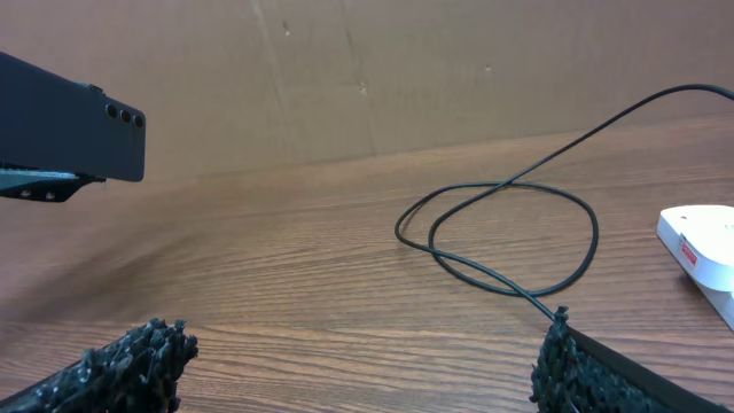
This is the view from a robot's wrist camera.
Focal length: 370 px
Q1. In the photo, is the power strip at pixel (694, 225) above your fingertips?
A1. Yes.

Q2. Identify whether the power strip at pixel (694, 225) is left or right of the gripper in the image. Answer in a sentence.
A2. For alignment with the power strip at pixel (694, 225), the direction of travel is right.

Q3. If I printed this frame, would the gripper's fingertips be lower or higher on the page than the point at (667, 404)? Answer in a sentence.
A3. In the frame, the gripper's fingertips appear higher than the point at (667, 404).

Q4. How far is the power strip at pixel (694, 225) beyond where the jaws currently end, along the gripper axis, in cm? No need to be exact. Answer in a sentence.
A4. In the gripper's forward direction, the gap from the tips to the power strip at pixel (694, 225) measures 20 centimeters.

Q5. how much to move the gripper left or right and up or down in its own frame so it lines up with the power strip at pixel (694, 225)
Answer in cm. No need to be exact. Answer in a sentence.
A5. Aligning the claw with the power strip at pixel (694, 225) in the gripper frame takes 27 centimeters to the right and 7 centimeters down.

